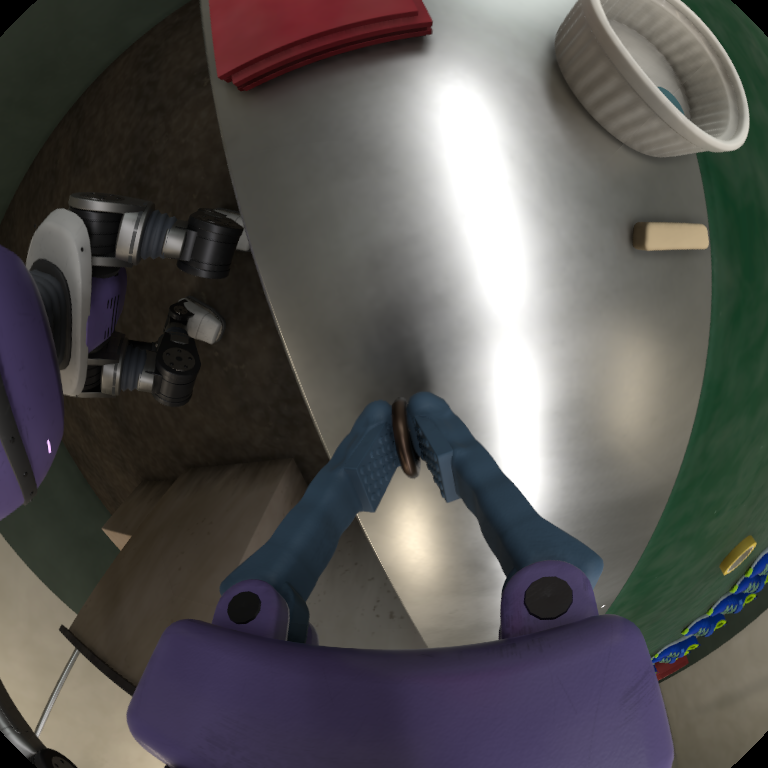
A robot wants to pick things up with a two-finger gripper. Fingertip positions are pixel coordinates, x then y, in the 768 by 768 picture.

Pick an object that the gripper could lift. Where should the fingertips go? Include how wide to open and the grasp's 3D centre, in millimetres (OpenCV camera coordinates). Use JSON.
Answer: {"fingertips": [[661, 199], [669, 270]], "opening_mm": 36, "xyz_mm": [138, -72, 95]}

